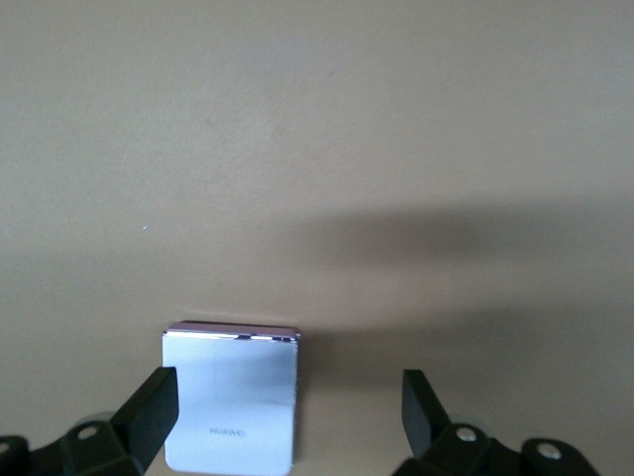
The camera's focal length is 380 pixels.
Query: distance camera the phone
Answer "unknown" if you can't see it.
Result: Approx. 20.6 cm.
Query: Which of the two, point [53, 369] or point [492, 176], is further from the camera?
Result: Point [53, 369].
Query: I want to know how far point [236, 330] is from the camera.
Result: Approx. 20.8 cm.
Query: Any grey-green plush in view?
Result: No.
